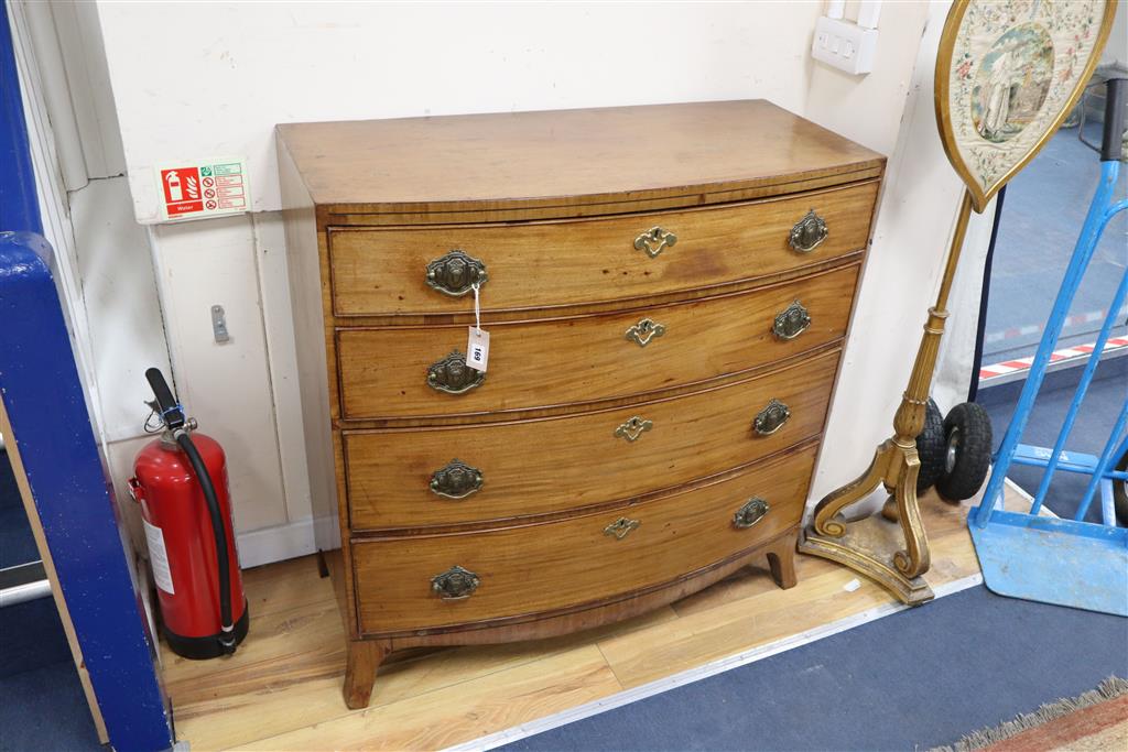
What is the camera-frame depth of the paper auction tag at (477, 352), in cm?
164.0
